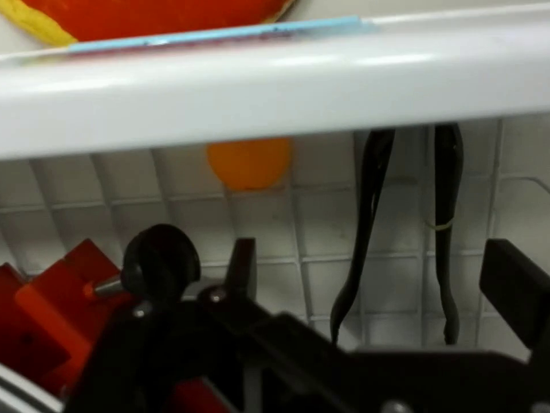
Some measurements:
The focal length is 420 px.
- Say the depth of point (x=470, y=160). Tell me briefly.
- The distance between the lens and point (x=470, y=160) is 21.2 cm.
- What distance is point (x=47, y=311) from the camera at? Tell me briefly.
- Looking through the camera, point (x=47, y=311) is about 19.5 cm away.
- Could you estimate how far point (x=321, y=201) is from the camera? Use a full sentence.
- The distance from the camera to point (x=321, y=201) comes out to 23.3 cm.
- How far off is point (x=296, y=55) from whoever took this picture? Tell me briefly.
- Point (x=296, y=55) is at a depth of 7.2 cm.
